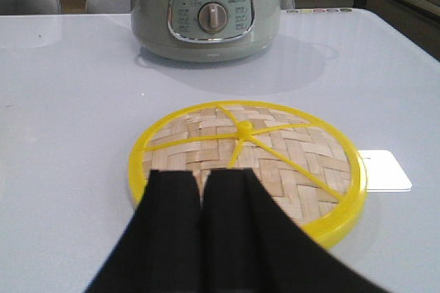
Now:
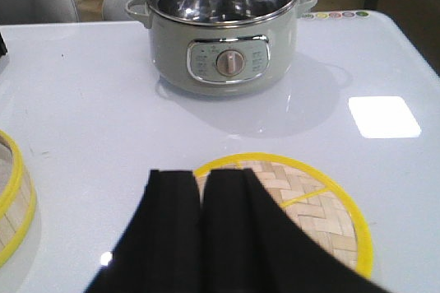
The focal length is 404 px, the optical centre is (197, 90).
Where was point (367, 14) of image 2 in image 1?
[351, 10]
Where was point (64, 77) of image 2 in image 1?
[39, 52]
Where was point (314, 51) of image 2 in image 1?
[299, 34]
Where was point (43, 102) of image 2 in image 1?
[13, 69]
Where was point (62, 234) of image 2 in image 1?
[17, 170]
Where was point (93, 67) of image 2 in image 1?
[71, 44]
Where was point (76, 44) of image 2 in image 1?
[56, 28]
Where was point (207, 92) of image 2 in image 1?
[188, 55]
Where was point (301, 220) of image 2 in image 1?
[287, 145]
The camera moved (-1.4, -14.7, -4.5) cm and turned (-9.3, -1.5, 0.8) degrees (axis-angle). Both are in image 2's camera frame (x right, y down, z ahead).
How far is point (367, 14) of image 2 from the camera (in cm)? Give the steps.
In image 1: (351, 10)
Lens distortion: small
Without the rotation = (351, 10) rotated by (9.3, 1.5, -0.8) degrees = (369, -65)
Disparity in y = -65 − 14 = -79 px
Pixels from centre = -65 − 90 = -155 px
Depth = (focal length × move down − pixels from centre × move ahead) / disparity = (404 × (-14.7) − (-155) × (-4.5)) / (-79) = (-5938.8 − 697.5) / (-79) = -6636.3 / (-79) = 84.0 cm
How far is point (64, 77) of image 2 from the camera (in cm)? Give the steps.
In image 1: (39, 52)
Lens distortion: small
Without the rotation = (39, 52) rotated by (9.3, 1.5, -0.8) degrees = (46, -13)
Disparity in y = -13 − 77 = -90 px
Pixels from centre = -13 − 90 = -103 px
Depth = (focal length × move down − pixels from centre × move ahead) / disparity = (404 × (-14.7) − (-103) × (-4.5)) / (-90) = (-5938.8 − 463.5) / (-90) = -6402.3 / (-90) = 71.1 cm
